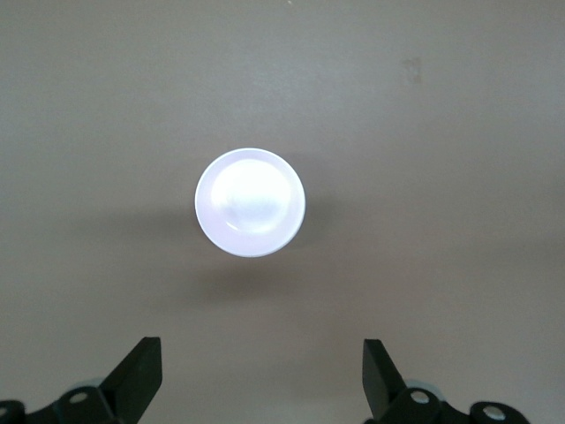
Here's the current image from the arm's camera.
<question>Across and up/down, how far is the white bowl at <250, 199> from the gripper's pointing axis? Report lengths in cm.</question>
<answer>left: 3.2 centimeters, up: 6.0 centimeters</answer>
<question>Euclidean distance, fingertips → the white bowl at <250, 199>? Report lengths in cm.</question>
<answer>26.1 centimeters</answer>
